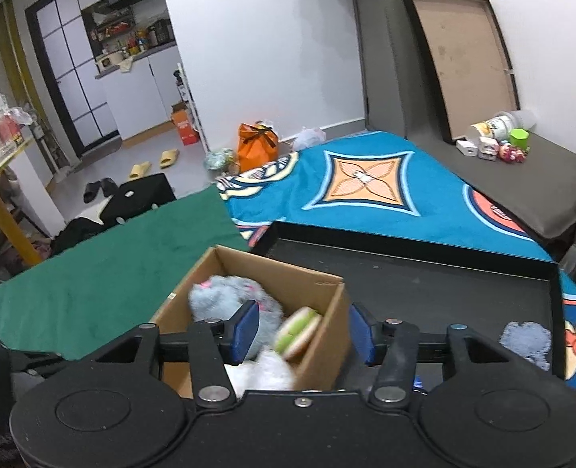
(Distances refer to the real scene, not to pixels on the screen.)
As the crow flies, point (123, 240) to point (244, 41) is 1097 millimetres.
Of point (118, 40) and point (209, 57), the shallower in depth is point (209, 57).
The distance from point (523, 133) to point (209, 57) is 1254 millimetres.
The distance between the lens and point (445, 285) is 312 millimetres.
